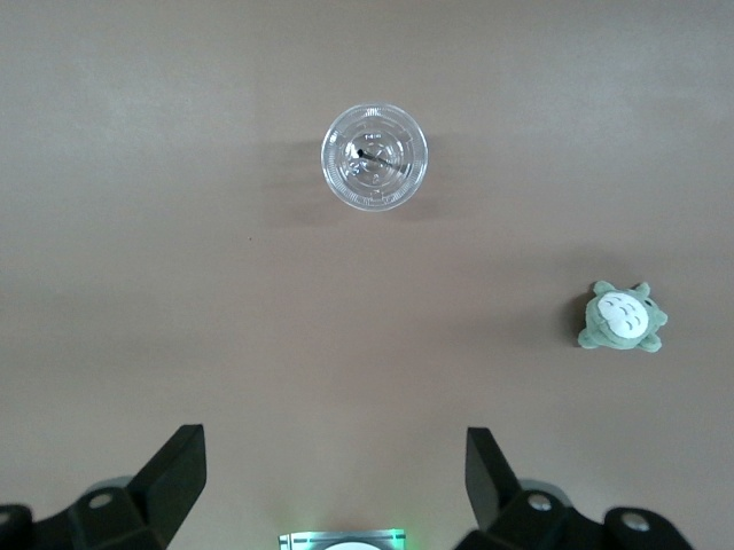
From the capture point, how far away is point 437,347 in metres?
0.62

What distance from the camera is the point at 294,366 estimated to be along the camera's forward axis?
0.61 meters

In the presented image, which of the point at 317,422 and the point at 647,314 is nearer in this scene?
the point at 647,314

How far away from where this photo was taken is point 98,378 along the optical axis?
24.02 inches

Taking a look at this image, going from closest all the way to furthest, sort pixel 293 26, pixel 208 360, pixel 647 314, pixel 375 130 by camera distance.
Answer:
pixel 375 130
pixel 293 26
pixel 647 314
pixel 208 360

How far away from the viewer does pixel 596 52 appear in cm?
52.7

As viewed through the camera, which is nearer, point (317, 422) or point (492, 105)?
point (492, 105)

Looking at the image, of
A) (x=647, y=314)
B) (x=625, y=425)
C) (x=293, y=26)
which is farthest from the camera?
(x=625, y=425)

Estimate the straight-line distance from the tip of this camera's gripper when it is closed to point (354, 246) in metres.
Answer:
0.42

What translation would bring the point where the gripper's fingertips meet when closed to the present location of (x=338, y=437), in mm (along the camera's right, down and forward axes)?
(-34, 174, 482)

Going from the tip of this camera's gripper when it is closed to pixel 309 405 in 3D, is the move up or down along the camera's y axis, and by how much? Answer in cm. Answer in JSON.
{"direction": "down", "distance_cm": 12.3}

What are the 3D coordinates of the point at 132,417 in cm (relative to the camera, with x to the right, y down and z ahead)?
(-33.8, 20.1, 62.7)

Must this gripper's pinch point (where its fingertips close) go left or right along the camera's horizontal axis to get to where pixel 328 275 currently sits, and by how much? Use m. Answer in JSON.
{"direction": "left", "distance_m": 0.043}

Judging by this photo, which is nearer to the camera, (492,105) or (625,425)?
(492,105)

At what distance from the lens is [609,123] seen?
21.55 inches

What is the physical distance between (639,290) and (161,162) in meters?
0.64

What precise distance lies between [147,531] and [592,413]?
27.06 inches

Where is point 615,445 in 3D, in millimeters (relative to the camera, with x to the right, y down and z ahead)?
(371, 255, 666)

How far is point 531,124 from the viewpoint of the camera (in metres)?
0.55

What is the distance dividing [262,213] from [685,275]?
0.57 metres

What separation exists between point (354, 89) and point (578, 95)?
0.27m

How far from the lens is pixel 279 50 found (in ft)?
1.69

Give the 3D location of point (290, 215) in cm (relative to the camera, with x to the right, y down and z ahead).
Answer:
(-10.0, -7.7, 56.3)

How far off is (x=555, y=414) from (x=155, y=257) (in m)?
0.60

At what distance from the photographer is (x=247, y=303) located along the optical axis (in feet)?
1.93

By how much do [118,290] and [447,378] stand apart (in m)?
0.46

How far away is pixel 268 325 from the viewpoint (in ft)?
1.96
